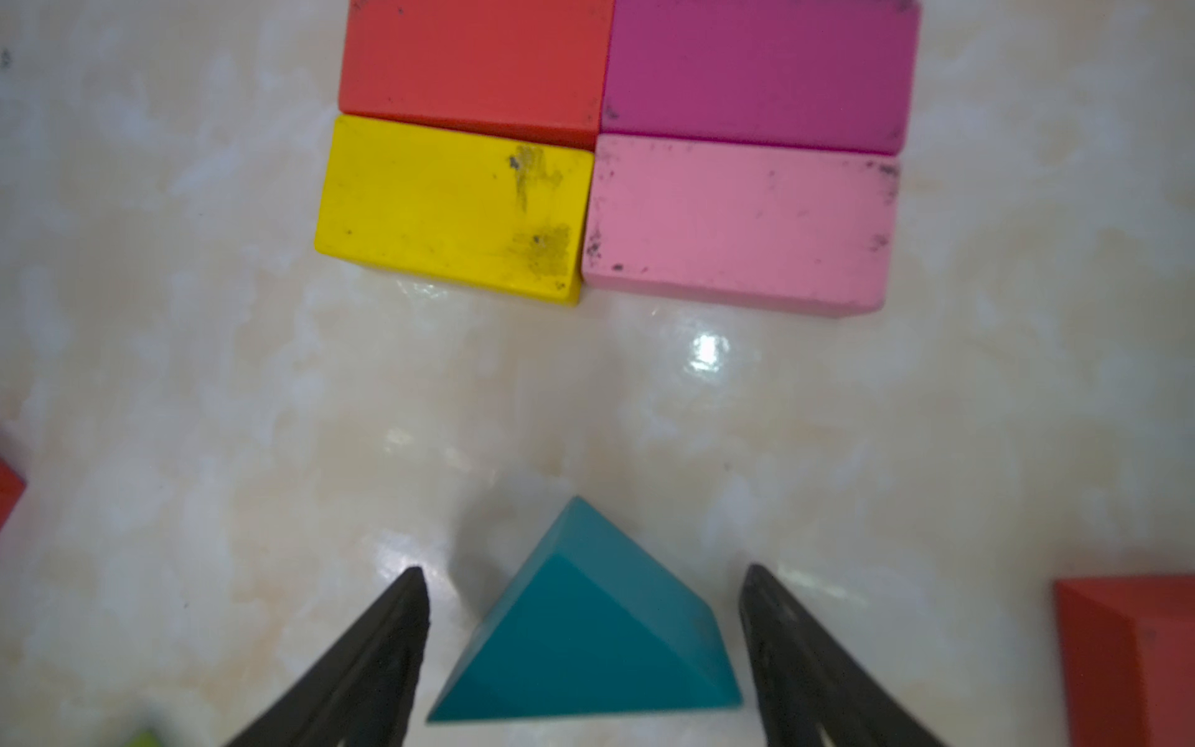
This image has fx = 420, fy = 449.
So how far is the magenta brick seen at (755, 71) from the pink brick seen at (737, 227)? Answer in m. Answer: About 0.030 meters
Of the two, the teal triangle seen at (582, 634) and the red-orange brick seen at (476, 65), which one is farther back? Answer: The red-orange brick
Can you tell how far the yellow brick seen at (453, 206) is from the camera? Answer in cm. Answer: About 9.2 centimeters
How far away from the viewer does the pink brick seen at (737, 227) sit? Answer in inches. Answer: About 3.4 inches
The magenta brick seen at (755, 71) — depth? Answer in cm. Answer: About 8.5 centimeters
